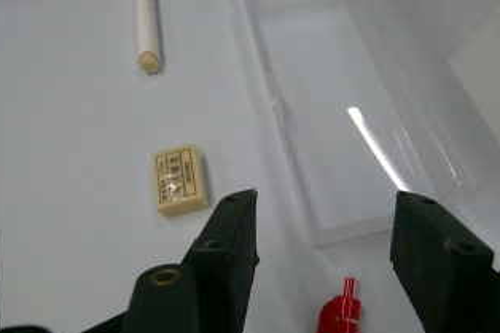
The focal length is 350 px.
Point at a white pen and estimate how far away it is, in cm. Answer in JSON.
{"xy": [152, 53], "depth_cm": 21.2}
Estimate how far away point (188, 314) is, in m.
0.06
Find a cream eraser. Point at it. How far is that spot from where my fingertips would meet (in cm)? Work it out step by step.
Where the fingertips would meet: at (318, 211), depth ~ 11.2 cm
Cream eraser: at (177, 169), depth ~ 17.0 cm
Forward = object depth - fingertip depth = 17.0 - 11.2 = 5.8 cm
Right of the fingertips ~ -6.5 cm
Down from the fingertips ~ -1.7 cm
Distance = sqrt(forward**2 + right**2 + down**2) = sqrt(5.8**2 + (-6.5)**2 + (-1.7)**2) = 8.9 cm
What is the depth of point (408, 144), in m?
0.18
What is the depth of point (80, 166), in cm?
19.0
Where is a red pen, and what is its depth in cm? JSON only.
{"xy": [339, 314], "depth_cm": 14.2}
